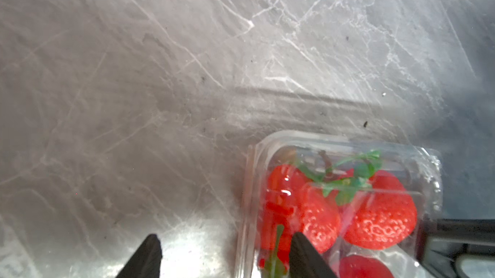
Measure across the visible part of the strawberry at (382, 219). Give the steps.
Real size ≈ 3.4 cm
Opposite edges: (356, 194), (402, 239)
Apparent size = sqrt((402 - 356)^2 + (239 - 194)^2) = 64 px
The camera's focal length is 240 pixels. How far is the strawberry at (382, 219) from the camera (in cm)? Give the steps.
Depth = focal length * real size / apparent size = 240 * 3.4 / 64 = 12.8 cm
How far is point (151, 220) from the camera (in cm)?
12.0
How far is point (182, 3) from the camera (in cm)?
12.4
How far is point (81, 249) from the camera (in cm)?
11.2
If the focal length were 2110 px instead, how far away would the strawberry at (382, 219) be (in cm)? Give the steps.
Depth = focal length * real size / apparent size = 2110 * 3.4 / 64 = 112.1 cm
